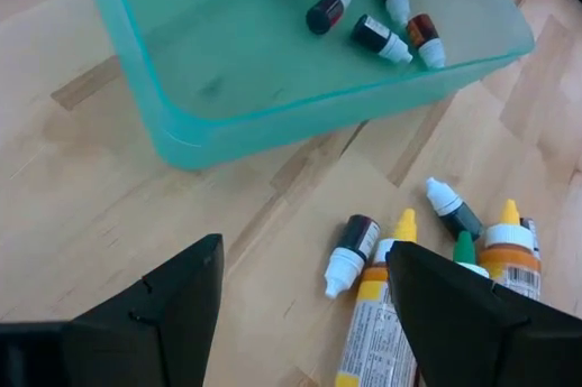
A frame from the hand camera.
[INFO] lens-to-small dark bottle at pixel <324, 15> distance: 0.244 m
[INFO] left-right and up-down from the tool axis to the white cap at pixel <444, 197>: 0.099 m to the right, 0.031 m down
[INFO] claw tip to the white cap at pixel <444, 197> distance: 0.162 m
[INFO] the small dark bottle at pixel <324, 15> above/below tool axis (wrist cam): 0.082 m up
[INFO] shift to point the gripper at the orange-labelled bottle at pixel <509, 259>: 0.133 m to the right, 0.061 m down
